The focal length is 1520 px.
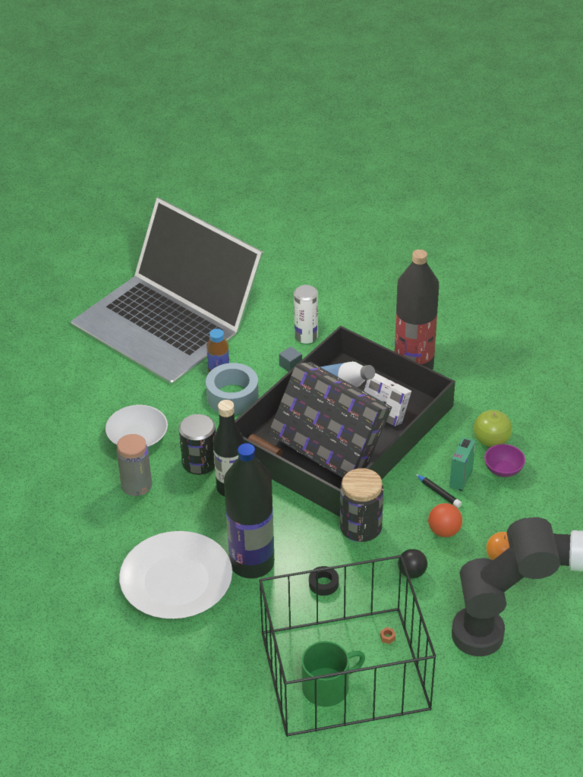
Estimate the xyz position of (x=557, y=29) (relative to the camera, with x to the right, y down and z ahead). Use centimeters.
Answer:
(76.6, -103.4, 438.3)

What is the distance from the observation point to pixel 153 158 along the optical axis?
3948mm

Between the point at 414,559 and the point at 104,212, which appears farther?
the point at 104,212

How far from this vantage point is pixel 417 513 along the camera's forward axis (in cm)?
304.3

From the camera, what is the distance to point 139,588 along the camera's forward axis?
9.528 feet

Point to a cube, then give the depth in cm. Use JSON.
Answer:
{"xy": [289, 358], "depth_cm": 332.8}

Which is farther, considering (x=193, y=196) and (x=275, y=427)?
(x=193, y=196)

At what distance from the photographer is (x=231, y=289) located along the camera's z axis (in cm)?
342.2

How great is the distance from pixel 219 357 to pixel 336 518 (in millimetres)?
489

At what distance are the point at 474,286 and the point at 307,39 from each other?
46.24 inches

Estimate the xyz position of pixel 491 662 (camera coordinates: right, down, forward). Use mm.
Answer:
(365, 499, 2777)

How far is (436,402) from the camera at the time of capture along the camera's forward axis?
317.8 cm

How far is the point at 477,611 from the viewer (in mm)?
2703

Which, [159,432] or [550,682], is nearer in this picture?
[550,682]

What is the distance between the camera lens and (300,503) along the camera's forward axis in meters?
3.067

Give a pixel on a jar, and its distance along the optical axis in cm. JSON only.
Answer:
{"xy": [133, 465], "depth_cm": 301.9}

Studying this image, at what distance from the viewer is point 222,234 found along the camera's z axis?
3.419 m

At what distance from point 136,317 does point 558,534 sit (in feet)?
3.944

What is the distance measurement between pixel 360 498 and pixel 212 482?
1.187 ft
